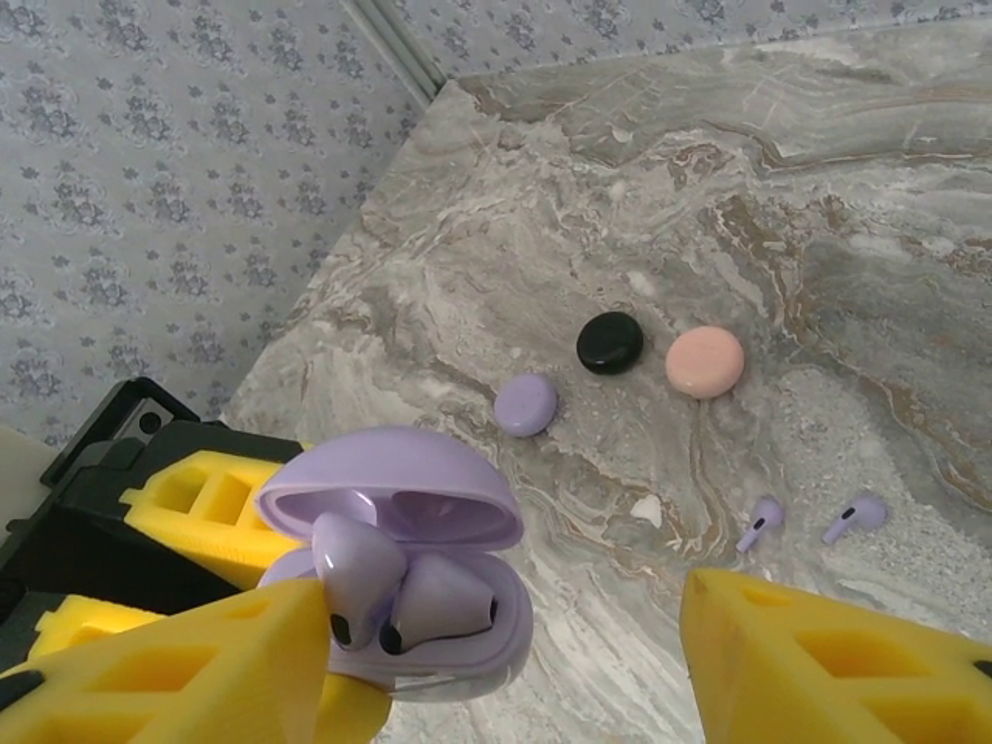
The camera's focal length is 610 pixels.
<question>Is the tool tip left of the loose lilac earbud near [760, 523]? True or false?</question>
<answer>true</answer>
<question>how much further does the gripper need to advance to be level with the loose lilac earbud near [760, 523]</question>
<answer>About 19.0 cm, forward only.</answer>
